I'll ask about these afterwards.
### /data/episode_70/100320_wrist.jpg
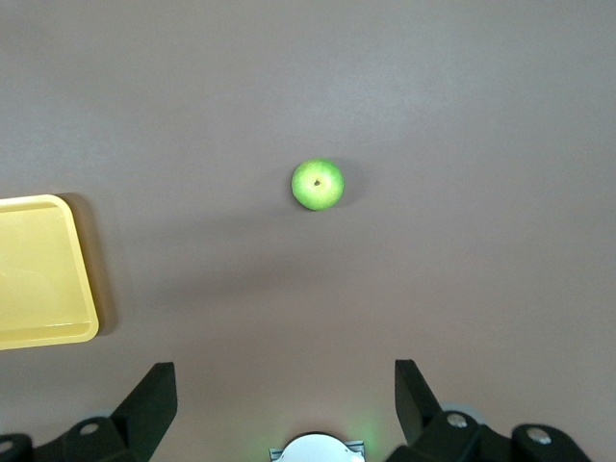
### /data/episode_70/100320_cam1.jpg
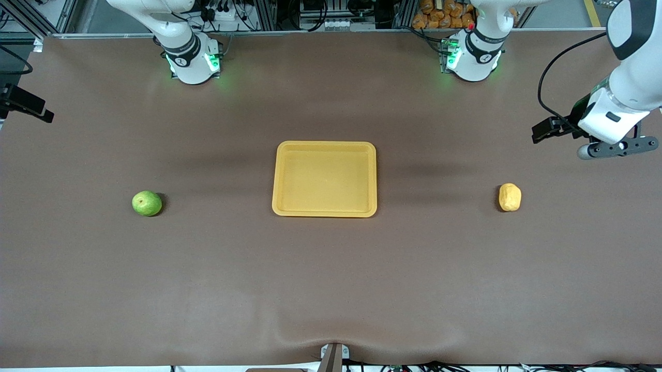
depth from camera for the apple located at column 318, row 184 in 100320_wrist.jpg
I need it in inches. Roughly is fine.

22

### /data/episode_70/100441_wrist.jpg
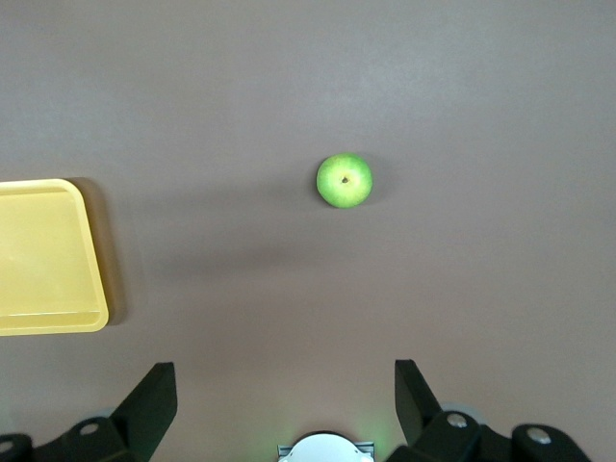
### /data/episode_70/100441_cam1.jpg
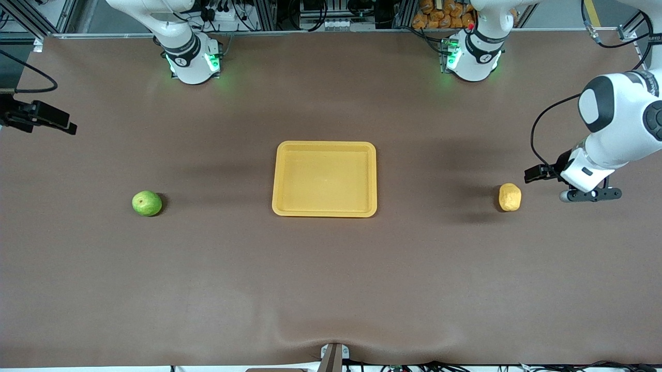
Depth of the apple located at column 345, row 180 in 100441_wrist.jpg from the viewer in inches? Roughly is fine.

20

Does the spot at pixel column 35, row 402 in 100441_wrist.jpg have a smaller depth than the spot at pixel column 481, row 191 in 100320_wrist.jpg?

No

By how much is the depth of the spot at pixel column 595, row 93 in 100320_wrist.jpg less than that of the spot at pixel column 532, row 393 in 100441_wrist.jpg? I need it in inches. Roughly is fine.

3

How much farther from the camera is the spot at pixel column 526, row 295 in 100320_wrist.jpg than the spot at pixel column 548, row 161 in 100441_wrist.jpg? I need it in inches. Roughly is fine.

3

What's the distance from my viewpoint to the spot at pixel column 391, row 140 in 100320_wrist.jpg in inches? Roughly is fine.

23

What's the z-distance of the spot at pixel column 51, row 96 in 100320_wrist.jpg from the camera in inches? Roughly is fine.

23

